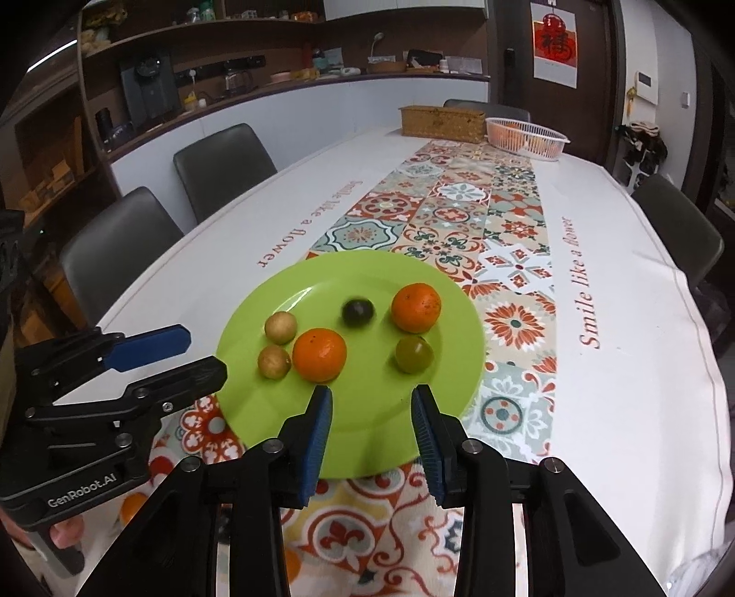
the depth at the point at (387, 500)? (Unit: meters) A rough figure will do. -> about 0.15 m
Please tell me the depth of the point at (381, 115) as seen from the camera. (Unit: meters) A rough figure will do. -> about 1.52 m
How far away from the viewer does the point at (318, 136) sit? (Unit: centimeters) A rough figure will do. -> about 133 cm
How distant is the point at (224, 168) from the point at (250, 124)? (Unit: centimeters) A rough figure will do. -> about 31 cm
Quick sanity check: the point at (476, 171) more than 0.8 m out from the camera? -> no
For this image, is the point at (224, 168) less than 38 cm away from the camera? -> no
